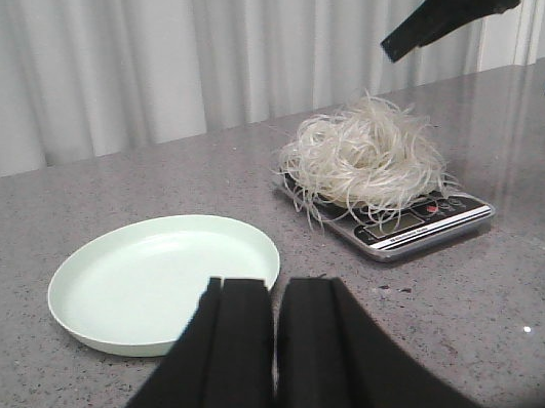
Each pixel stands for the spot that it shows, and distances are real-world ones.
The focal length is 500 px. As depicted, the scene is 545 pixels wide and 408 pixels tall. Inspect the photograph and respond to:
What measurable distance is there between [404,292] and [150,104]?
53.9 cm

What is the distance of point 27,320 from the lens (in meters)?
0.40

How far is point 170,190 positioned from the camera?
2.041 ft

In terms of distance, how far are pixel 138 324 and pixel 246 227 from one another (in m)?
0.14

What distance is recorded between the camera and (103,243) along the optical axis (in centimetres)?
47.2

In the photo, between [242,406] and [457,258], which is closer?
[242,406]

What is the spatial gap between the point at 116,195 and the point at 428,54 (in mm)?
706

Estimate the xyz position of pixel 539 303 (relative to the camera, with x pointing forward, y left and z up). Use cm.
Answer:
(38.4, -20.3, -7.6)

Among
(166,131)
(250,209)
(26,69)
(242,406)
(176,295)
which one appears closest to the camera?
(242,406)

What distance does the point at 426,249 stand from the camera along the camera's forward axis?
46.1 cm

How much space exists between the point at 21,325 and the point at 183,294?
125mm

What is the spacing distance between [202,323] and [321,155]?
1.341 ft

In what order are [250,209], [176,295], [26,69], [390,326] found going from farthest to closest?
[26,69]
[250,209]
[176,295]
[390,326]

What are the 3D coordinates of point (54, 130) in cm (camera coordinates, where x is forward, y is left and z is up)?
(73.7, 31.6, 10.7)

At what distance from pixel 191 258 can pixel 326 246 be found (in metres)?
0.13

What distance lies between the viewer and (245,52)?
823 millimetres

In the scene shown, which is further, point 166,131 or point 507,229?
point 166,131

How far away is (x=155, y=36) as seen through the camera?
2.447 feet

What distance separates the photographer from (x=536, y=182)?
0.58 m

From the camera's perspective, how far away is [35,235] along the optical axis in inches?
21.03

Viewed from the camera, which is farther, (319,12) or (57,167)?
(319,12)

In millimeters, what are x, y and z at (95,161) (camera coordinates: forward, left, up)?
(732, 255, 62)

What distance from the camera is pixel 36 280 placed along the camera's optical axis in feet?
1.49
